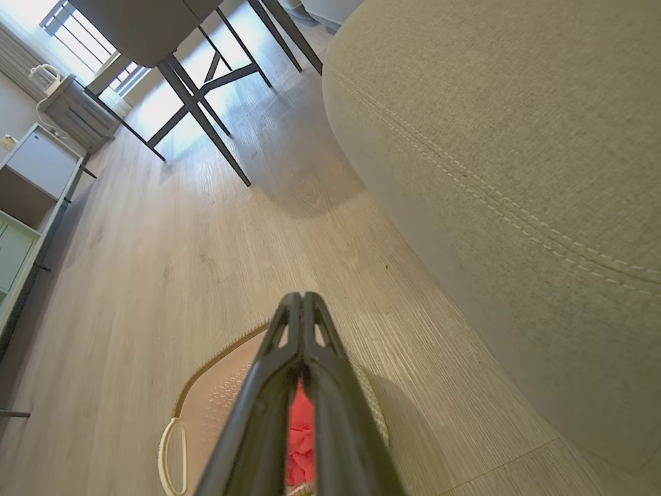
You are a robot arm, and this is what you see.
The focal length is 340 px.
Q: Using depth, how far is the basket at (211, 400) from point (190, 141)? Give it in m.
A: 1.46
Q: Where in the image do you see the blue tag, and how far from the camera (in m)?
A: not in frame
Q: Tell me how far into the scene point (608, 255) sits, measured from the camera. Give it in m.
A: 0.17
